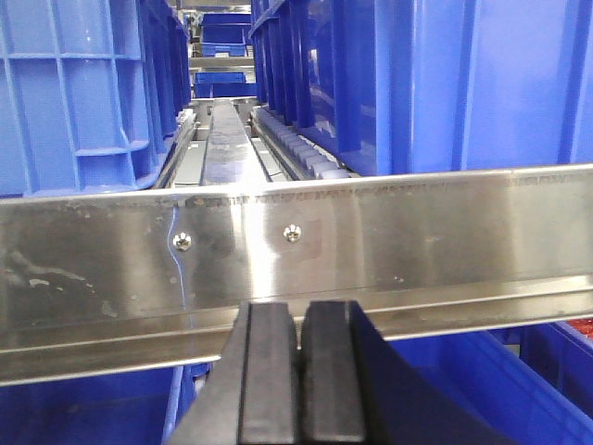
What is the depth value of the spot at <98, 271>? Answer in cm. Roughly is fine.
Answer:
It's about 23 cm away.
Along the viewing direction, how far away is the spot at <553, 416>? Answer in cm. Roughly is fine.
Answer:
Depth: 66 cm.
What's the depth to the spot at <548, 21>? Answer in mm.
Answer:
Close to 260 mm.
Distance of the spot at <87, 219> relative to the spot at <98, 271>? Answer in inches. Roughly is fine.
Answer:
Best guess: 1 in.
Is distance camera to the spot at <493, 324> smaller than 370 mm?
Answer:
Yes.
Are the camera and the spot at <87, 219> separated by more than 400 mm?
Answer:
No.
